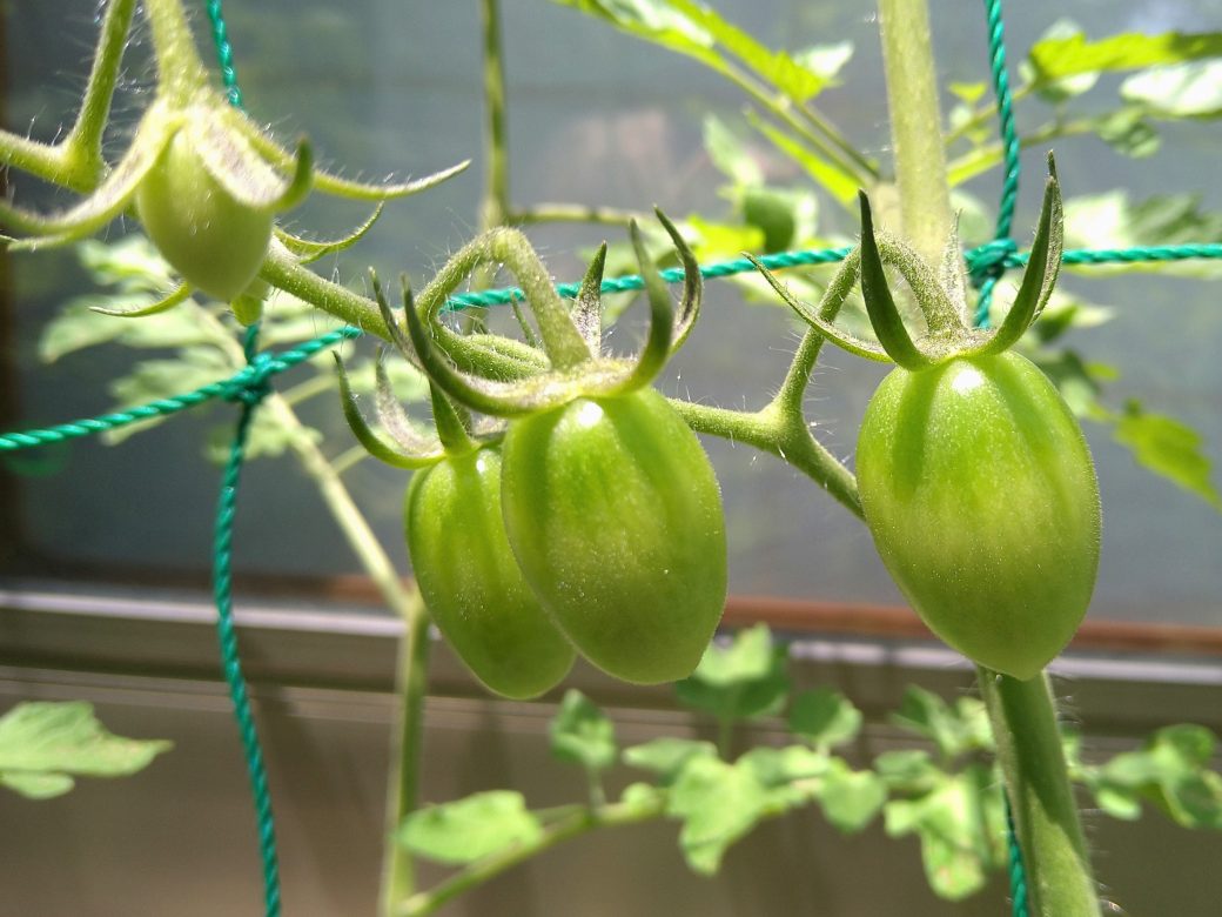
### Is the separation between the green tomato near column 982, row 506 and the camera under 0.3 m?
yep

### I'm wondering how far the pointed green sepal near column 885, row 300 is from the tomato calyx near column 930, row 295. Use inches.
~0.6 in

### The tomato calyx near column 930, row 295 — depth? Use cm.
That's 13.2 cm.

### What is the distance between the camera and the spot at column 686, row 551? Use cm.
Depth: 12.1 cm.

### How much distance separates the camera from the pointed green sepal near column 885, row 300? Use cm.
That's 11.9 cm.

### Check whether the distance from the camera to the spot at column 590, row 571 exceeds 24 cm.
nope

